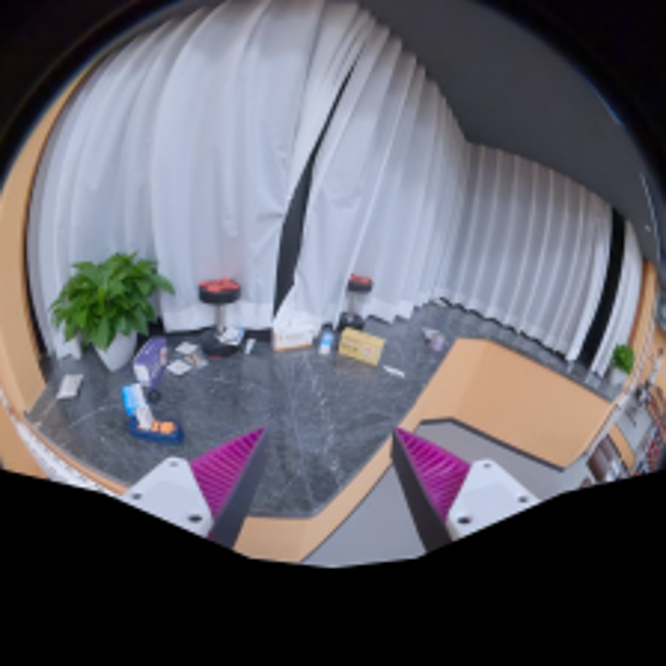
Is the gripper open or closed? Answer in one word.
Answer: Open
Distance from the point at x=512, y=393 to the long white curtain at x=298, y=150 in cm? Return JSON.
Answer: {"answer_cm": 218.6}
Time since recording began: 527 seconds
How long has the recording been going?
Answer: 527 seconds
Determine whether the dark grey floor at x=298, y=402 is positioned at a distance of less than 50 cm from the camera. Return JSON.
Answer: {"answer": false}
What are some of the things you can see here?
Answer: Curtains, potted plants, stools, boxes, gripper fingers
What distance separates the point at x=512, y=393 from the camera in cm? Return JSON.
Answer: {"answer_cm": 171.3}
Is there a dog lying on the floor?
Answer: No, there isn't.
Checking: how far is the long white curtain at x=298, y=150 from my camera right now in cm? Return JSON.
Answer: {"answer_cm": 71.3}
